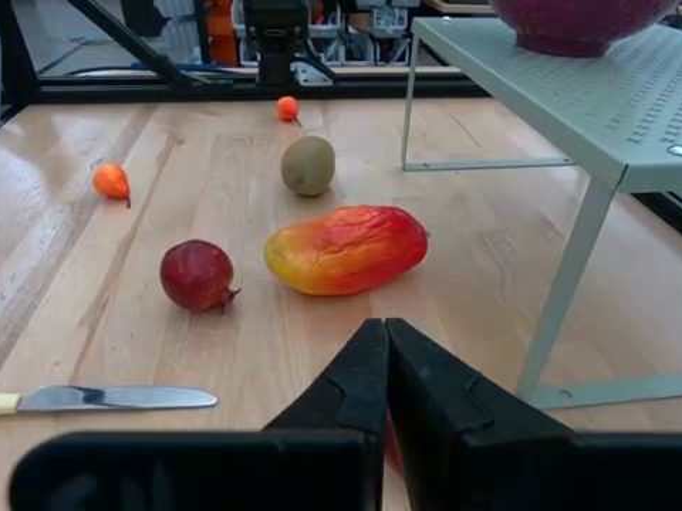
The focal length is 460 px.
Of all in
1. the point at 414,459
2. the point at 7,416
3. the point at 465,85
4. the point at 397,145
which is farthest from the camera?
the point at 465,85

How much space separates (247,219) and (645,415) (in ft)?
1.10

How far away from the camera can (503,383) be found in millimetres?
281

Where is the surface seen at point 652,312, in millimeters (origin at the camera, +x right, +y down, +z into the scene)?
(230, 42, 335)

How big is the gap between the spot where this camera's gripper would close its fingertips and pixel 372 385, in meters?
0.04

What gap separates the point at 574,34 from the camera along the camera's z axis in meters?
0.29

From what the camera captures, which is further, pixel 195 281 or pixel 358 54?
pixel 358 54

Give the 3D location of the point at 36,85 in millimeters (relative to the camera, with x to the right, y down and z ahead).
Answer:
(-445, -248, 659)

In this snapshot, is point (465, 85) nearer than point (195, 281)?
No

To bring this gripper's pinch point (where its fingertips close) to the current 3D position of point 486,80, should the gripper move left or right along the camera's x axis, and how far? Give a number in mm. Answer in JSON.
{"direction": "right", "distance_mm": 81}

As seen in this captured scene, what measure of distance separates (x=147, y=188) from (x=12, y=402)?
26.8 cm

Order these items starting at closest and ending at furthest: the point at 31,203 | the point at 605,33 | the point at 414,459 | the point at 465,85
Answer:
the point at 414,459, the point at 605,33, the point at 31,203, the point at 465,85

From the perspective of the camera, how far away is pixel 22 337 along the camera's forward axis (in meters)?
0.30

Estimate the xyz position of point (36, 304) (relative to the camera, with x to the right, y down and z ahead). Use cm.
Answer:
(-22.0, 3.5, 32.6)

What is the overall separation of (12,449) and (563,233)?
1.433 ft

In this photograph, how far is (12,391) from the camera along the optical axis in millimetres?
266

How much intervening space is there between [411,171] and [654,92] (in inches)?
10.98

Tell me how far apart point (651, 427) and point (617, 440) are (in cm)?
28.5

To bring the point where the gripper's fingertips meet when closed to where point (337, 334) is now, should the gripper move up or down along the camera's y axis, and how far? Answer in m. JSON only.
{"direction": "down", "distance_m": 0.035}

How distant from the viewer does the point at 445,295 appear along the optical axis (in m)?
0.34

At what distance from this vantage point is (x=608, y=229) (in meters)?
0.43

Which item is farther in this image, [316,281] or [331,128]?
[331,128]

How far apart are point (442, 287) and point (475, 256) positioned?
5.6 cm

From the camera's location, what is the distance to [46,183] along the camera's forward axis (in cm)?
47.5

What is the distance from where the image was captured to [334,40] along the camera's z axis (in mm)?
2271

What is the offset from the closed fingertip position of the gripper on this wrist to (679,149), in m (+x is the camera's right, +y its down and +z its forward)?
(0.130, -0.062, 0.078)

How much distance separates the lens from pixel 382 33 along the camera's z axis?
7.479 feet
